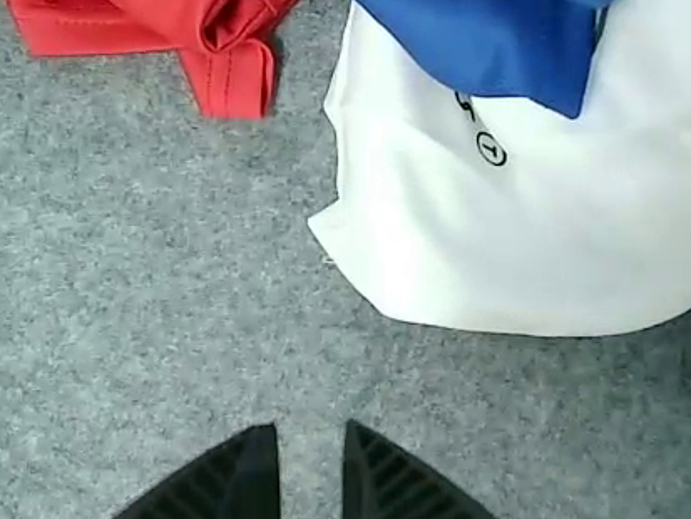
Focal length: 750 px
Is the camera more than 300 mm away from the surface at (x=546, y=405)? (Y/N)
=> N
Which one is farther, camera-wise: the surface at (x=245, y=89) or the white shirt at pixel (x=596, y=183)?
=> I think the surface at (x=245, y=89).
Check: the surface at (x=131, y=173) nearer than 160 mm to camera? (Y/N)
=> N
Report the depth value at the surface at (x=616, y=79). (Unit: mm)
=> Maybe 165 mm.
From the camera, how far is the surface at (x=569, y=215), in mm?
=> Roughly 191 mm.
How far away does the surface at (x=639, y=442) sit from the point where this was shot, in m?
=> Somewhere near 0.233 m.
